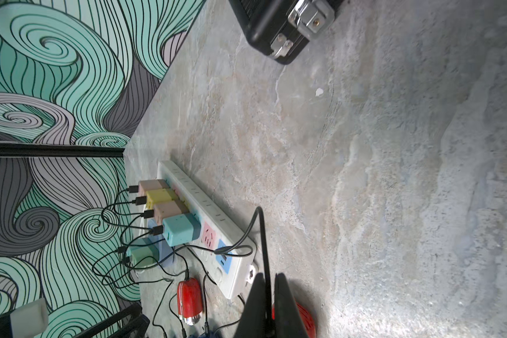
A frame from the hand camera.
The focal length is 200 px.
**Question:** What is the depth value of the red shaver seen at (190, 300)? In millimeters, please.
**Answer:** 355 millimeters

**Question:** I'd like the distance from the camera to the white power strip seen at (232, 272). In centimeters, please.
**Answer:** 25.7 centimeters

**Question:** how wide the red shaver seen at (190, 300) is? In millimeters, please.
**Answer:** 45 millimeters

